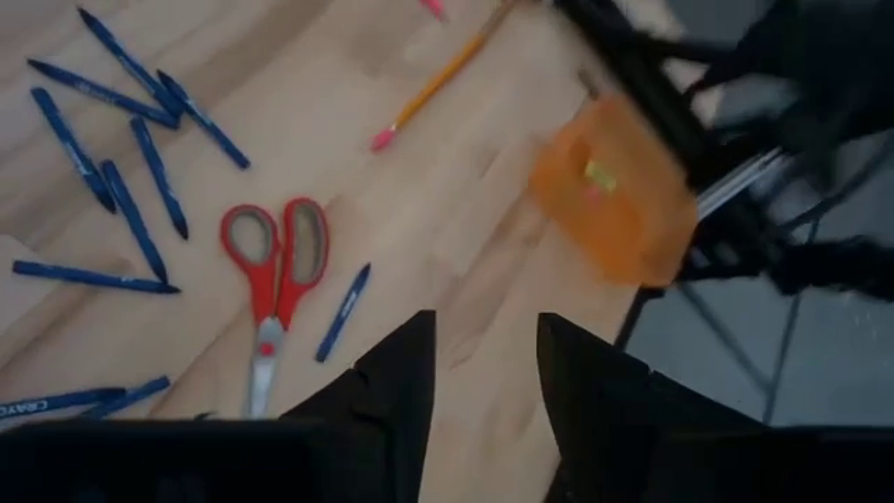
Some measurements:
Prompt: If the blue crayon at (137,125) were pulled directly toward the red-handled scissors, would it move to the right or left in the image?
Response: Right.

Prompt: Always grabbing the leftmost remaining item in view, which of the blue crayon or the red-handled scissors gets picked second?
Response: The red-handled scissors.

